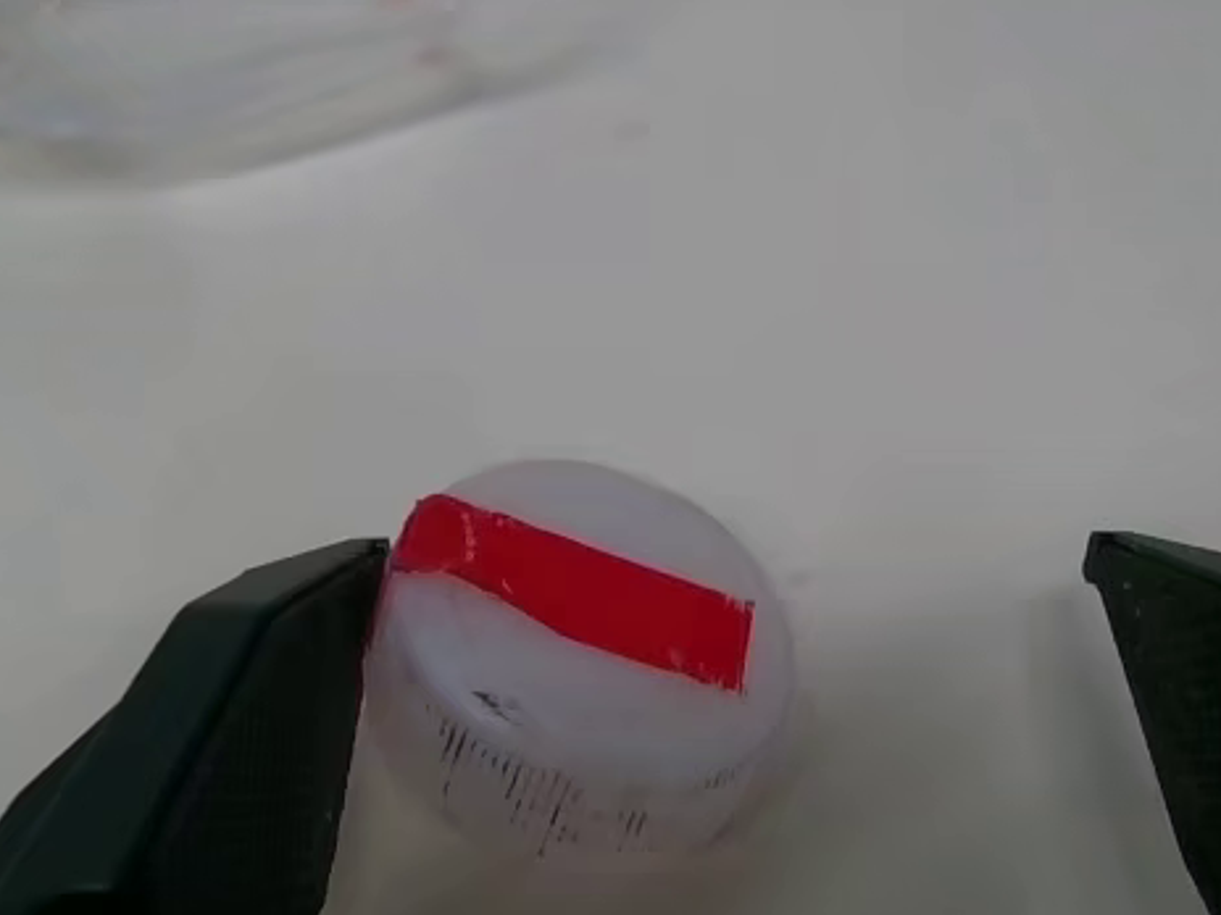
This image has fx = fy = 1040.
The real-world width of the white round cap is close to 37 millimetres.
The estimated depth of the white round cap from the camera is 86 millimetres.
